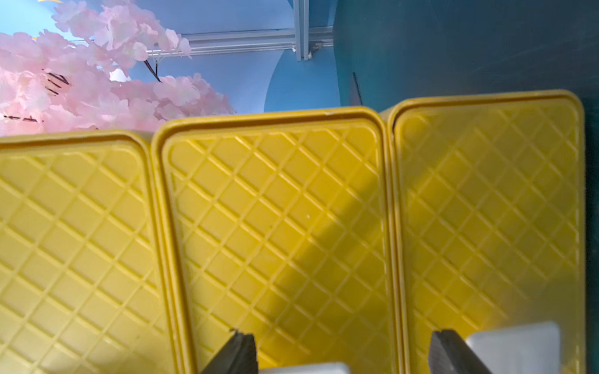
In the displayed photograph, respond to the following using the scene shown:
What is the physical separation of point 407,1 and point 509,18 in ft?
0.462

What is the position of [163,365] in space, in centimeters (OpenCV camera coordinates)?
(-4.3, 5.3, 10.1)

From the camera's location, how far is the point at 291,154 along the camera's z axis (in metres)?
0.094

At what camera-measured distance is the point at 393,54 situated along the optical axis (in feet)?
0.957

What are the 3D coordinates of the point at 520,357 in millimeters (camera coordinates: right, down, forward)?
(75, 54, 92)

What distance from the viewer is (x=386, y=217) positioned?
0.095 meters

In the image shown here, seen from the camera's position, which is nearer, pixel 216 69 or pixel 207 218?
pixel 207 218

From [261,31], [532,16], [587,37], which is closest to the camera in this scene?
[587,37]

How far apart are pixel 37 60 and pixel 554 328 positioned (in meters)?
0.584

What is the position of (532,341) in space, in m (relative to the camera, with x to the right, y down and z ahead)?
(0.079, 0.049, 0.091)

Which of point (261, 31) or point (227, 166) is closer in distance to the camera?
point (227, 166)

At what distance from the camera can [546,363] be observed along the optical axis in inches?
3.62

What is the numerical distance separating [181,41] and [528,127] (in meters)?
0.520

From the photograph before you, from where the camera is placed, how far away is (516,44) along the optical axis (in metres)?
0.128

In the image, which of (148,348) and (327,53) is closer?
(148,348)

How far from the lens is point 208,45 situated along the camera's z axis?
2.420 ft

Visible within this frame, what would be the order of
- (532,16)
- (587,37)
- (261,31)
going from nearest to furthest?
1. (587,37)
2. (532,16)
3. (261,31)

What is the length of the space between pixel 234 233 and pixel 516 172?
96 mm

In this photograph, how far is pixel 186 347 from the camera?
0.099 meters

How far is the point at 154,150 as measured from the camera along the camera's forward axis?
9.5 cm

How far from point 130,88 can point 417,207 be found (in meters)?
0.454

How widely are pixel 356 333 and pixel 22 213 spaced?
0.108 metres

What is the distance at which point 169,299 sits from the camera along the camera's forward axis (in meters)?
0.099
